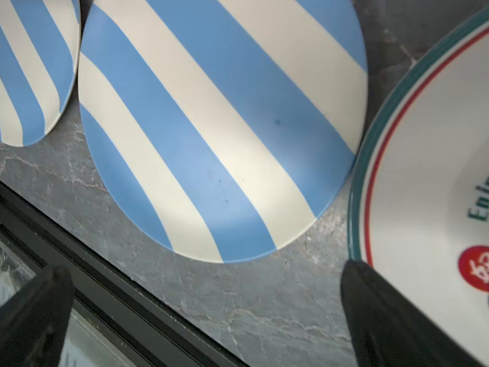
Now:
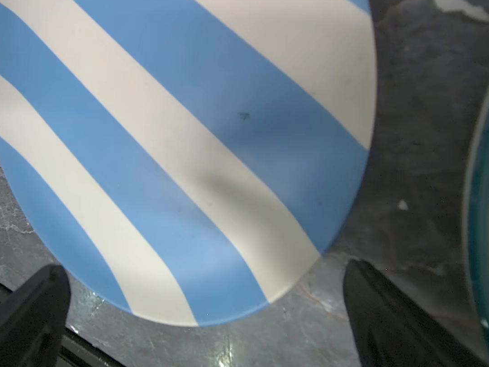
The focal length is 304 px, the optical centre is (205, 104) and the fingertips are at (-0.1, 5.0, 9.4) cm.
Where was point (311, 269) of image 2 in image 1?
[308, 231]
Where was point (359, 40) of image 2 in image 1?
[357, 85]
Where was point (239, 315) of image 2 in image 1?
[253, 257]
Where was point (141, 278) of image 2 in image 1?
[182, 226]
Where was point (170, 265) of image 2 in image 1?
[206, 218]
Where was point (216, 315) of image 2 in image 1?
[237, 256]
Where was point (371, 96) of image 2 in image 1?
[361, 122]
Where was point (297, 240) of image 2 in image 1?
[301, 210]
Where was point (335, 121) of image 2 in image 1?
[337, 134]
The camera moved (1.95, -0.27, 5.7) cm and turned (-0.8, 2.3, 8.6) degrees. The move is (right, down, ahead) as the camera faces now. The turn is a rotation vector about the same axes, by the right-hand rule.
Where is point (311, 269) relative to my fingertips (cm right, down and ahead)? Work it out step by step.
Same point in image 1: (308, 231)
Lens distortion: small
Without the rotation = (308, 231) rotated by (0.8, -2.3, -8.6) degrees = (311, 209)
Shift in y = 209 - 269 = -60 px
Pixels from centre = 209 - 104 = 105 px
Depth = (focal length * move down - pixels from centre * move ahead) / shift = (304 * (-0.27) - 105 * 5.7) / (-60) = (-82.08 - 598.5) / (-60) = -680.58 / (-60) = 11.3 cm
Right of the camera ≈ 3.9 cm
Down from the camera ≈ 5.8 cm
From the fingertips = (right, down, depth) - fingertips = (3.9, 5.8, 11.3) - (-0.1, 5.0, 9.4) = (4.0, 0.8, 1.9) cm
Between the fingers? maybe
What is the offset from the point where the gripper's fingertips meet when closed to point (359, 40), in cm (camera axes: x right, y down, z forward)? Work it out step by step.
Same point in image 1: (357, 85)
Lens distortion: small, but non-square pixels can throw off triangulation
Depth by eye ≈ 9.0 cm
Right of the camera = (x - centre x) * depth / focal length = (359 - 205) * 9.0 / 304 = 4.6 cm
Down from the camera = (y - centre y) * depth / focal length = (40 - 104) * 9.0 / 304 = -1.9 cm
From the fingertips = (right, down, depth) - fingertips = (4.6, -1.9, 9.0) - (-0.1, 5.0, 9.4) = (4.7, -6.9, -0.4) cm
Between the fingers? no
